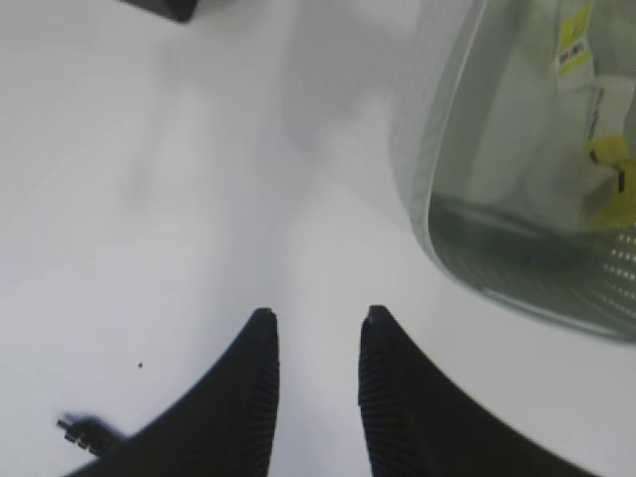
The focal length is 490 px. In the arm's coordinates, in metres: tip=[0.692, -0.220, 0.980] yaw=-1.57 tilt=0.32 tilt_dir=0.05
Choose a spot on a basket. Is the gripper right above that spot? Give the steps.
Basket: at (467, 229)
Spot straight below the gripper: (314, 227)
Error right in the picture ≈ 0.096 m
Error up in the picture ≈ -0.001 m
Picture right, in the arm's axes = (cos(yaw), sin(yaw)) = (cos(-1.57), sin(-1.57)) = (0.001, -1.000)
Picture up, in the arm's axes = (-sin(yaw), cos(yaw)) = (1.000, 0.001)
Move = error right × picture right + error up × picture up = 0.096 × (0.001, -1.000) + (-0.001) × (1.000, 0.001) = (-0.001, -0.096) m
Target = tip + move = (0.692, -0.220) + (-0.001, -0.096) = (0.691, -0.316) m
Distance to move = √((-0.001)² + (-0.096)²) = 0.096 m
Lined up (within 0.02 m)? 0.096 ≥ 0.02, so no
